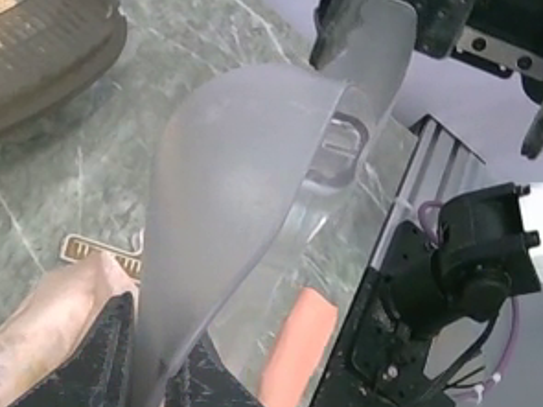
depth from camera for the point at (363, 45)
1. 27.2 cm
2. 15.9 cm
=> 1
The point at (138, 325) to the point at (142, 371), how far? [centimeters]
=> 1.9 cm.
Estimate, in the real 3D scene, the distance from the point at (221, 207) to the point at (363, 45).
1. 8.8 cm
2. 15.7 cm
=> 2
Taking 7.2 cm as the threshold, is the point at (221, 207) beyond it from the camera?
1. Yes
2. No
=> 1
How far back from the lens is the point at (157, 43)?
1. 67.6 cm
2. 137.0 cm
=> 1
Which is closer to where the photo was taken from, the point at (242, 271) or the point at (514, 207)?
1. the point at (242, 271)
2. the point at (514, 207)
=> 1
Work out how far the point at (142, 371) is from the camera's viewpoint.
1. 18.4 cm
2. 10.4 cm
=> 2
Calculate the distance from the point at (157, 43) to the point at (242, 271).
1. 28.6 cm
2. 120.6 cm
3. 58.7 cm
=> 3
